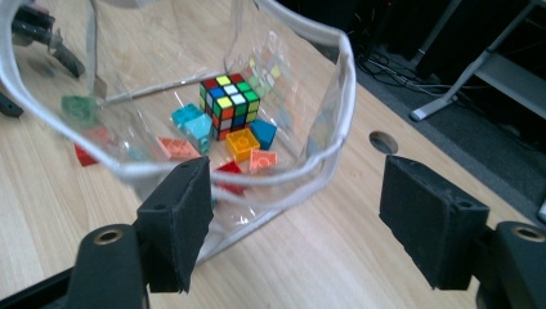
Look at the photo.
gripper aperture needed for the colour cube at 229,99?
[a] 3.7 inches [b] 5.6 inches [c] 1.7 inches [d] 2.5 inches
[d]
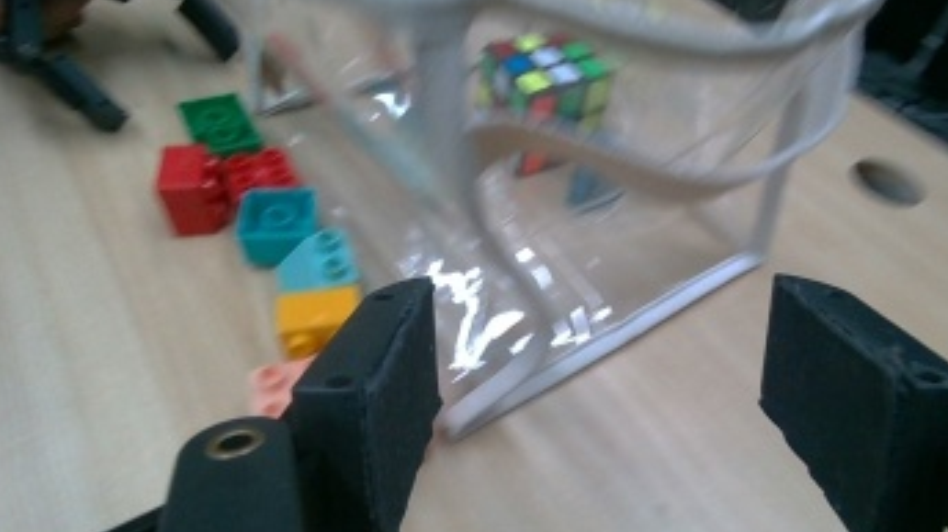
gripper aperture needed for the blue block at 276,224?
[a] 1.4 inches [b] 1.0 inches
[a]
